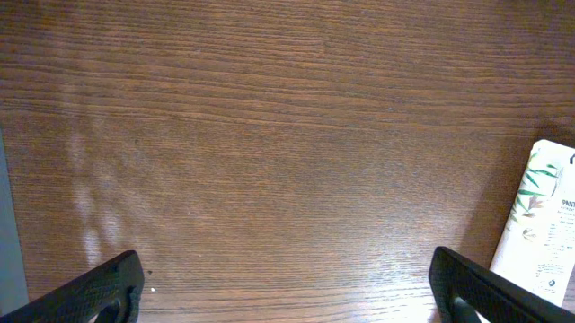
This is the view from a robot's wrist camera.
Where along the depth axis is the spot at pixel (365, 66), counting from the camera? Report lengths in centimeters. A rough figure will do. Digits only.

21

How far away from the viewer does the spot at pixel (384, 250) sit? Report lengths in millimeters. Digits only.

241

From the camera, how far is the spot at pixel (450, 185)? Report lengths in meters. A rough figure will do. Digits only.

0.23

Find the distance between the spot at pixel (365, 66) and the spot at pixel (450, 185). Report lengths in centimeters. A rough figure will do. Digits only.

12

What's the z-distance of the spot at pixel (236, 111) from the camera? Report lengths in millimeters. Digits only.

211

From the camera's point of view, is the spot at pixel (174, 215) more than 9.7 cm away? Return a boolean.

true

